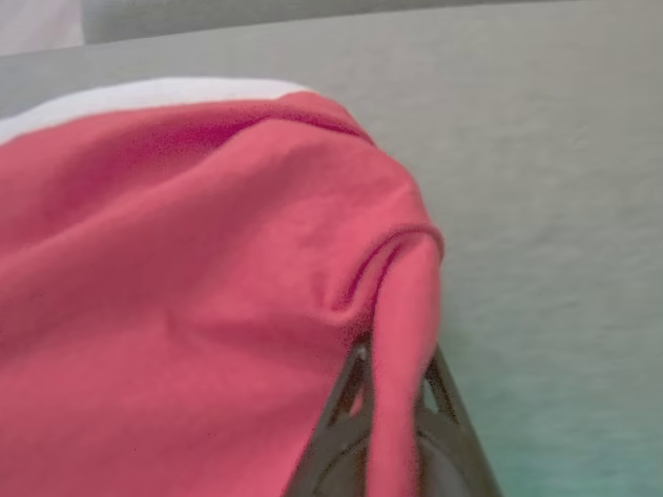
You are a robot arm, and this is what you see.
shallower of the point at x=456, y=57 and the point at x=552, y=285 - the point at x=552, y=285
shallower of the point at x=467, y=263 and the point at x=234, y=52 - the point at x=467, y=263
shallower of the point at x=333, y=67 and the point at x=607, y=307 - the point at x=607, y=307
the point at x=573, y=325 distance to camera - 13.0 centimeters
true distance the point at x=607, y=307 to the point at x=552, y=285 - 1.6 centimeters
